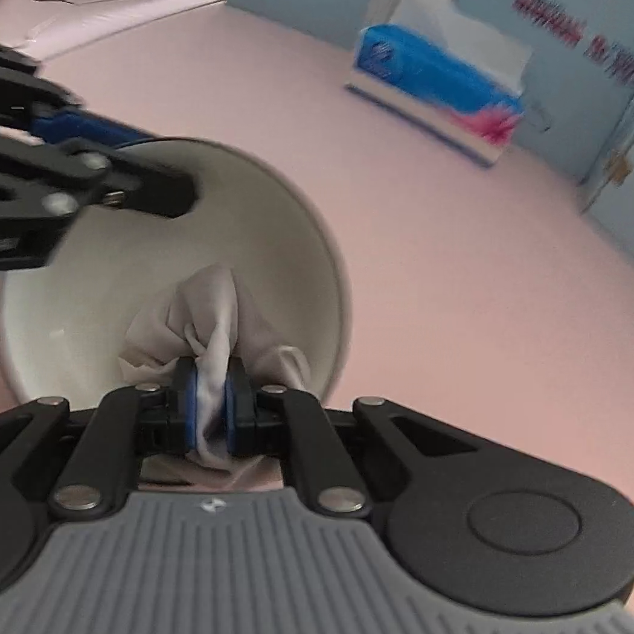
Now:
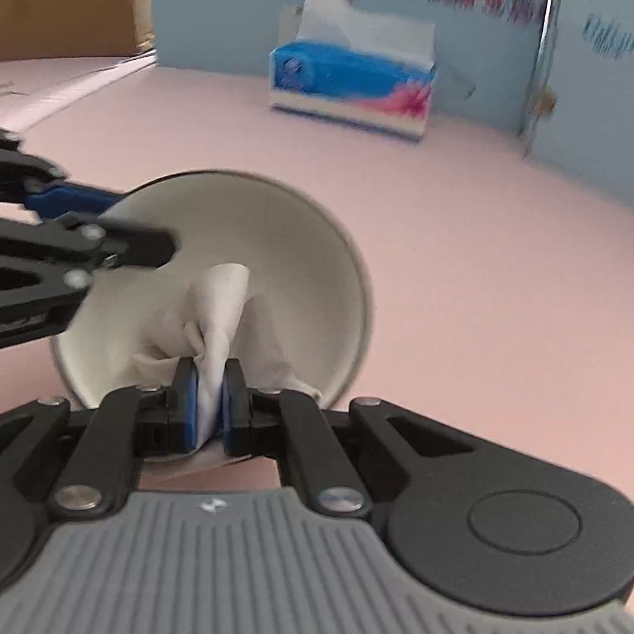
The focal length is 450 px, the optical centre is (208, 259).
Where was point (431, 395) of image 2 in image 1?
hidden
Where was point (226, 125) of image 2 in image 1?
[296, 94]
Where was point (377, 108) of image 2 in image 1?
[459, 123]
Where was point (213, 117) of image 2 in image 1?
[283, 81]
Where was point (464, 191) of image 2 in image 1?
[524, 238]
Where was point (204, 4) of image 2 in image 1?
out of view
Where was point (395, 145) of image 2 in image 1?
[466, 166]
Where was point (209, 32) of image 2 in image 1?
out of view
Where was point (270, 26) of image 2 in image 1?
out of view
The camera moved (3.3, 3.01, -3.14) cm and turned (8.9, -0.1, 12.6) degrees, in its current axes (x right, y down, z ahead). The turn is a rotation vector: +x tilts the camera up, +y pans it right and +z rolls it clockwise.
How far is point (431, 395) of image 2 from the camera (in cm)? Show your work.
In image 1: hidden, so can't triangulate
Estimated depth ≈ 18.0 cm
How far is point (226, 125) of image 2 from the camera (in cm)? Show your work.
In image 1: (296, 94)
Lens distortion: too large to triangulate
Estimated depth ≈ 40.9 cm
